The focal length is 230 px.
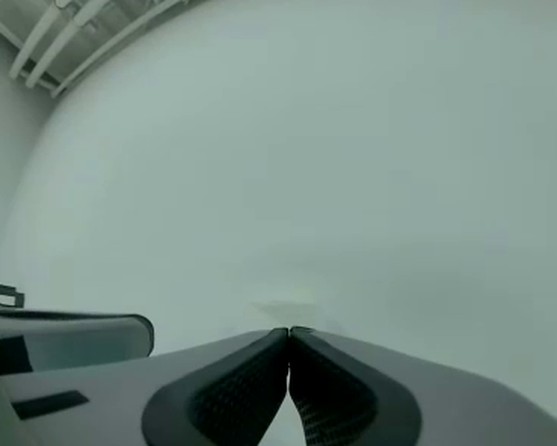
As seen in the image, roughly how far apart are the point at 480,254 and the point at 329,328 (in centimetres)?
21.7

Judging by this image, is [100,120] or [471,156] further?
[100,120]

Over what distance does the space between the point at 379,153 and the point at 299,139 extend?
0.13 meters

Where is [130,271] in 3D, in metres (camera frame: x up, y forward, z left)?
(-0.098, 0.410, 0.293)

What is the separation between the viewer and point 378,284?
264 mm

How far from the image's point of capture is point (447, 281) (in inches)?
9.28

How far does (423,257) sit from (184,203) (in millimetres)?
393

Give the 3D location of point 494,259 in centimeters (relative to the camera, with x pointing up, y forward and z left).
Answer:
(-5.1, 22.1, -27.5)

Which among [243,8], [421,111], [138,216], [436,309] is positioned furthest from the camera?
[243,8]

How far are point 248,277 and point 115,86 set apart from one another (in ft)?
3.46

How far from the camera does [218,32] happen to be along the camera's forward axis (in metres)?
0.62

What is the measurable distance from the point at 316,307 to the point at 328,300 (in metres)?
0.02

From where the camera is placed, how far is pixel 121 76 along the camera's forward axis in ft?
2.65

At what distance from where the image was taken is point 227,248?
347mm

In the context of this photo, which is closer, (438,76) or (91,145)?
(438,76)

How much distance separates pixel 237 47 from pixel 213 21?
33.6cm

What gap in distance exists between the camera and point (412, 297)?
245 millimetres

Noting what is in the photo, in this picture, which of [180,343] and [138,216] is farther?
[138,216]

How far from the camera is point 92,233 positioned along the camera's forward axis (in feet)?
1.64

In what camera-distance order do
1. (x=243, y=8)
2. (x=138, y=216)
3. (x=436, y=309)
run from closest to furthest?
(x=436, y=309) < (x=138, y=216) < (x=243, y=8)

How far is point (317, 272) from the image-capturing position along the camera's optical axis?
29.2cm

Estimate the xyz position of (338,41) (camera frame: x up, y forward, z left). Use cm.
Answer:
(41.4, 42.0, -13.3)

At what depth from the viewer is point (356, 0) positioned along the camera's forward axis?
1.541ft
